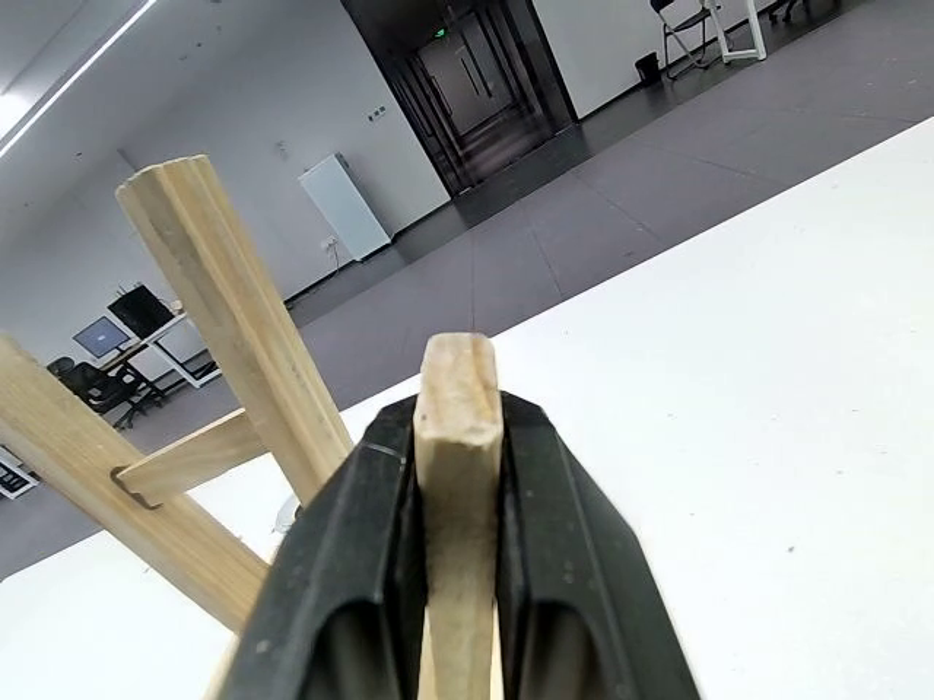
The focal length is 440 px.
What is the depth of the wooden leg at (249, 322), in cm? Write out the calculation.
Real size: about 3.2 cm
Opposite edges: (209, 346), (281, 303)
Apparent size = sqrt((281 - 209)^2 + (346 - 303)^2) = 84 px
Depth = focal length * real size / apparent size = 440 * 3.2 / 84 = 16.8 cm
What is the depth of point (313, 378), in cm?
19.0
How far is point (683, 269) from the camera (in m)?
0.375
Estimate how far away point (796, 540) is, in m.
0.180
